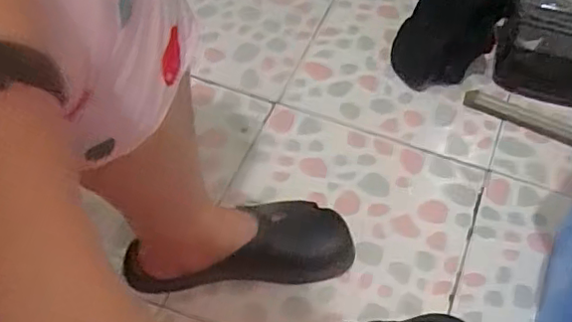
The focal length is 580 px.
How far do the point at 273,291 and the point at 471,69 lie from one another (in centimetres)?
42.7

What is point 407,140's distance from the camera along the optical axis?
2.548 feet

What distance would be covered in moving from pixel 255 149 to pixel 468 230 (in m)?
0.300

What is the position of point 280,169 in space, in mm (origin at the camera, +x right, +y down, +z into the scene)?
(-5, 11, 770)

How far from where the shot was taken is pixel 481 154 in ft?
2.487

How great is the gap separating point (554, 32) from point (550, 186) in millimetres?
203

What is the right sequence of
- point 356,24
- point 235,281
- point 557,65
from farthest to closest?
1. point 356,24
2. point 557,65
3. point 235,281

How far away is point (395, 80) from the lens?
84.6 centimetres

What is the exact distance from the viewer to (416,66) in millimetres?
848

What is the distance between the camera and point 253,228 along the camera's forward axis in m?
0.651

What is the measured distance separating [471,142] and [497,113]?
6.8cm

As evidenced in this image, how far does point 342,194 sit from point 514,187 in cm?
22.9

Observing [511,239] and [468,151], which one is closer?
[511,239]

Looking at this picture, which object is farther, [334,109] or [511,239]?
[334,109]

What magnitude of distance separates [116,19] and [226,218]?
30.7cm

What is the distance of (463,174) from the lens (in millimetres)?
744

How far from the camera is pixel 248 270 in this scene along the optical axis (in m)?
0.676

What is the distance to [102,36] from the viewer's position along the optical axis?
14.40 inches

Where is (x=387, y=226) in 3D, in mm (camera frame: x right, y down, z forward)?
(129, 82, 719)

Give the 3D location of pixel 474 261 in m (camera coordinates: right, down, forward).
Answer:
(0.228, 0.123, 0.677)

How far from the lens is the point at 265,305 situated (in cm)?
66.8

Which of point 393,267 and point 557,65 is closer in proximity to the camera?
point 393,267

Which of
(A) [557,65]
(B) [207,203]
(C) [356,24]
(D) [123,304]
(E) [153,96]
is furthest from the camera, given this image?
(C) [356,24]
